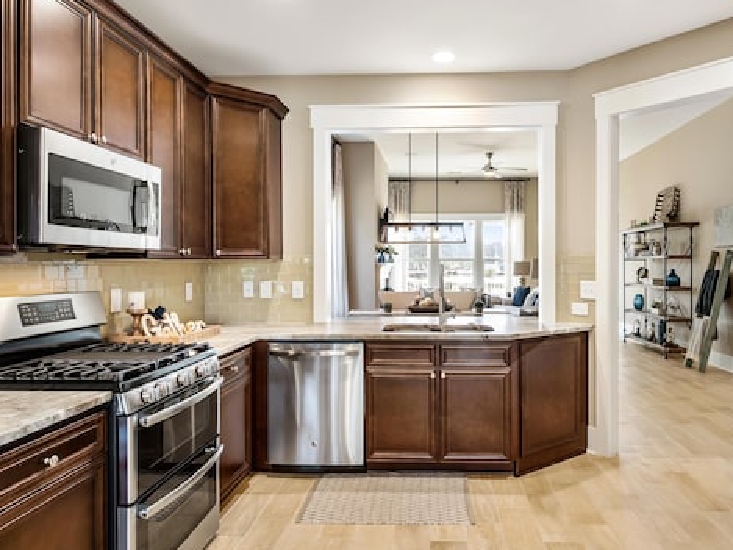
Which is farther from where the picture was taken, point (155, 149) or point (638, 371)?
point (638, 371)

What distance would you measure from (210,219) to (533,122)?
7.31 feet

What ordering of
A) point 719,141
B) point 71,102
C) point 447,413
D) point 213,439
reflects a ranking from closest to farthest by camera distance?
point 71,102, point 213,439, point 447,413, point 719,141

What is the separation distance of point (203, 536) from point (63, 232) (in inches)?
57.5

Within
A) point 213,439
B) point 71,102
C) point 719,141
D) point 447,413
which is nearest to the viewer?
point 71,102

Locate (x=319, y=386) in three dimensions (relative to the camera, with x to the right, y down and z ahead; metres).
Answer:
(-0.27, 0.67, 3.37)

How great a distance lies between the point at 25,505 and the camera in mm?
1578

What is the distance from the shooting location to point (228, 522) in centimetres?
286

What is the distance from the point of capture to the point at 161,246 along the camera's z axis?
297cm

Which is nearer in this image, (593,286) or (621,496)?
(621,496)

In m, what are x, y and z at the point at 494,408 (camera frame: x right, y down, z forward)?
(0.77, 0.80, 3.26)

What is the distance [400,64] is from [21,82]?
2357 millimetres

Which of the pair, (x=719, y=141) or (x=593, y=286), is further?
(x=719, y=141)

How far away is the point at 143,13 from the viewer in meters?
3.12

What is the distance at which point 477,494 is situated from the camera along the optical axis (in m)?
3.07

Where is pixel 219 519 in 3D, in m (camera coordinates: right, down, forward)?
(-0.72, 1.21, 2.82)

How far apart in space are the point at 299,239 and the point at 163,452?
205 centimetres

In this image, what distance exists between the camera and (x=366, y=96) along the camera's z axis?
3.93 m

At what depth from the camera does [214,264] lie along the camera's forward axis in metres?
4.05

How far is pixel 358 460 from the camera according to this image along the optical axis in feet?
11.1

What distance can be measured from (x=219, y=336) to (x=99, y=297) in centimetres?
74

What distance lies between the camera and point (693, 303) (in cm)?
685

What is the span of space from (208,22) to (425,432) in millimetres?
2663
